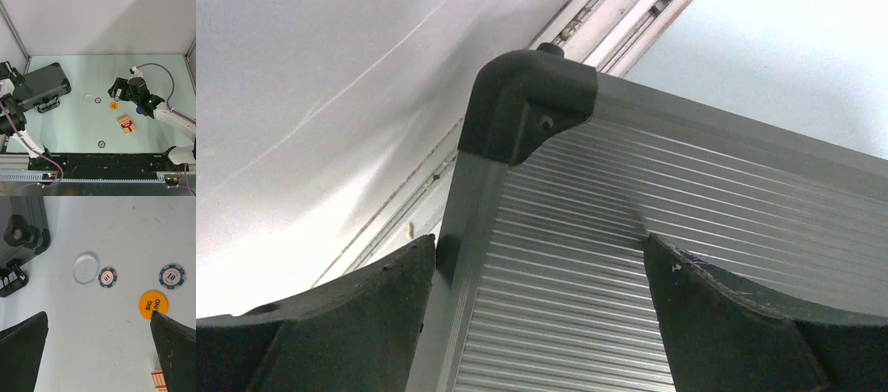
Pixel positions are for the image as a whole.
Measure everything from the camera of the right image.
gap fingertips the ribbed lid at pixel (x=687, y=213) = 6.5 cm
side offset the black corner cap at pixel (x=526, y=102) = left 0.5 cm
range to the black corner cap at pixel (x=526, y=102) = 14.2 cm
